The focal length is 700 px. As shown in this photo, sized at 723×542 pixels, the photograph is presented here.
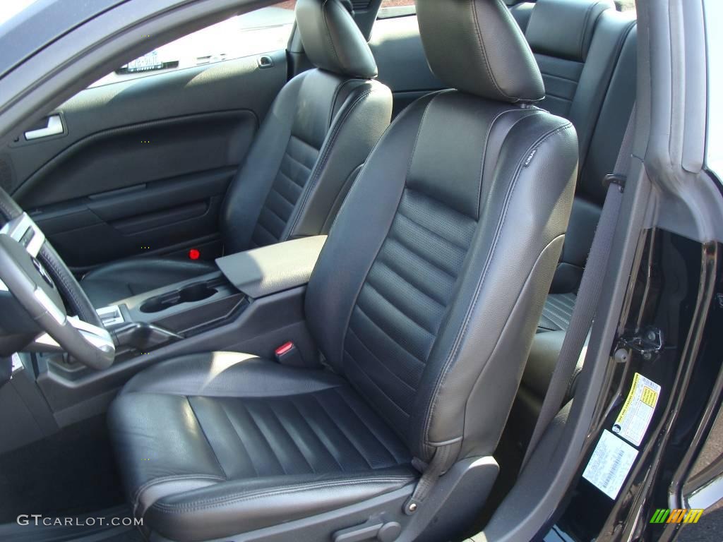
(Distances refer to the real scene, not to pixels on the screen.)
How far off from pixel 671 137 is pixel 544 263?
34cm

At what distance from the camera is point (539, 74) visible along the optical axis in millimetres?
1335

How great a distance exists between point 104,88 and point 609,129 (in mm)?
1751

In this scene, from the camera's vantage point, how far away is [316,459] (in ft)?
4.80

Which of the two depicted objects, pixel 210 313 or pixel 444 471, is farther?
pixel 210 313

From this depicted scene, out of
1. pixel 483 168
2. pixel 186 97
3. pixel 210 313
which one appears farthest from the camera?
pixel 186 97

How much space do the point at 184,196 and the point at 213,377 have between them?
1.20 meters

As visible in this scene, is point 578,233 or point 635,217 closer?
point 635,217

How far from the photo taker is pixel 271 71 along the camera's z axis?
282 centimetres

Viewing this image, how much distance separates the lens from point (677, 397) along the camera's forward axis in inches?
43.7

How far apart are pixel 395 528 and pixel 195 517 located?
1.31ft

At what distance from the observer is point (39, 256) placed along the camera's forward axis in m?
1.33

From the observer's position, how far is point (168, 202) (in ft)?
8.80

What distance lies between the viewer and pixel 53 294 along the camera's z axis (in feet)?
4.00

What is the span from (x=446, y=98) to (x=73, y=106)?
5.03 ft

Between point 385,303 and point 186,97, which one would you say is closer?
point 385,303

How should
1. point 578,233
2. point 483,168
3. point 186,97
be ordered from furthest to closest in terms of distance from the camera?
1. point 186,97
2. point 578,233
3. point 483,168

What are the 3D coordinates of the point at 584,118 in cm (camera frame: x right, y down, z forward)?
(73, -50, 228)

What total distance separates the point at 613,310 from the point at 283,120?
164 centimetres

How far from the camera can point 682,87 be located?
39.8 inches

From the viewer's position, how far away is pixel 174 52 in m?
2.65

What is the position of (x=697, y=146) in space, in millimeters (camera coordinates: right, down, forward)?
(484, -179, 1005)

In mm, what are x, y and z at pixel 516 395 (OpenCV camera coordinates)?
(354, 285, 1597)
